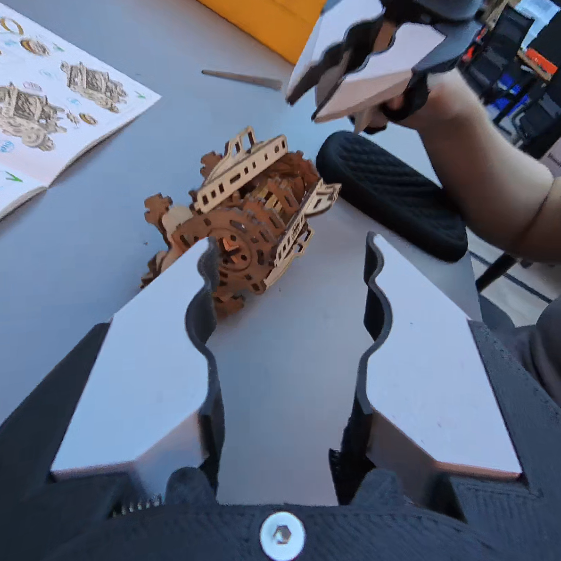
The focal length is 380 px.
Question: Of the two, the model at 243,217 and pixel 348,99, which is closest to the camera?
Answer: The model at 243,217.

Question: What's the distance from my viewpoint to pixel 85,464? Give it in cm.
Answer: Approx. 6.5 centimeters.

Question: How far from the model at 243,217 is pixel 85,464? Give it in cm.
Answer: Approx. 12.3 centimeters.

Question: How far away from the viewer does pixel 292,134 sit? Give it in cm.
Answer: Approx. 39.2 centimeters.

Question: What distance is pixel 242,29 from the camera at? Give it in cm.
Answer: Approx. 50.3 centimeters.

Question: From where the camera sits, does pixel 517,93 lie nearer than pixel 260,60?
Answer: No.

